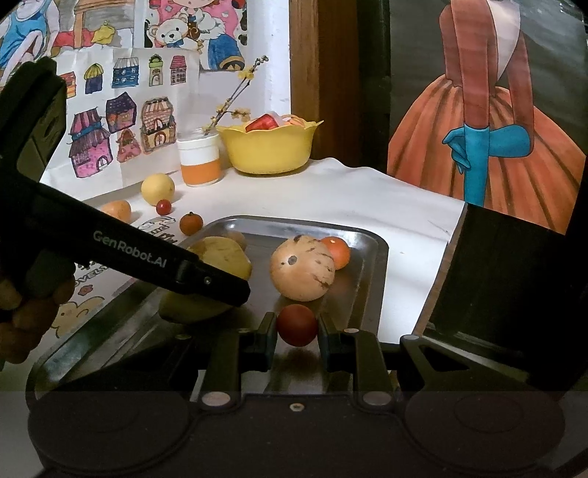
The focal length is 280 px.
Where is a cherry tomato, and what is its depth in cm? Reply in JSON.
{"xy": [164, 206], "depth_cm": 37.5}
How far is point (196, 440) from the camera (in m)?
0.041
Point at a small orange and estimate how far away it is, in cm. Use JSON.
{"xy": [337, 246], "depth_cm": 24.0}
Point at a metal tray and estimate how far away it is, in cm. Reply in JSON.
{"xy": [127, 325], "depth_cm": 18.6}
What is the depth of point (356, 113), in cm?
71.5
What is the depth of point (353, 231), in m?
0.287
